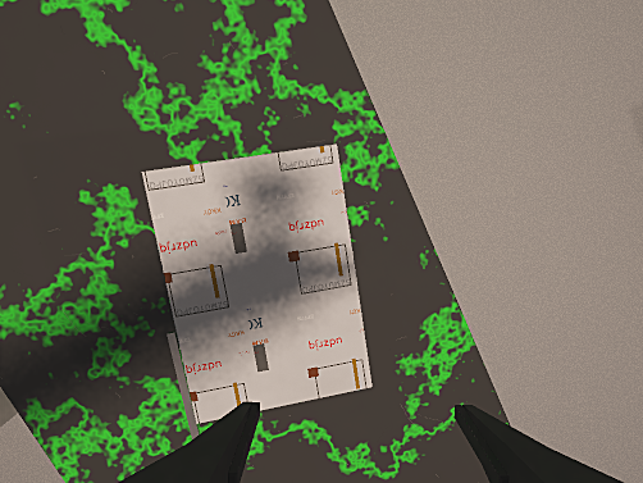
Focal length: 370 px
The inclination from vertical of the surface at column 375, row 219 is 90°.
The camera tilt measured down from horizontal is 81°.
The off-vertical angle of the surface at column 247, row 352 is 90°.
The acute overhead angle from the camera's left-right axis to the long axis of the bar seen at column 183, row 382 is 80°.
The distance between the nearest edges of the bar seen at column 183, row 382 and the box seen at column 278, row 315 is 0.03 m.
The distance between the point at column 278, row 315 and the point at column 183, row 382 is 0.18 m.
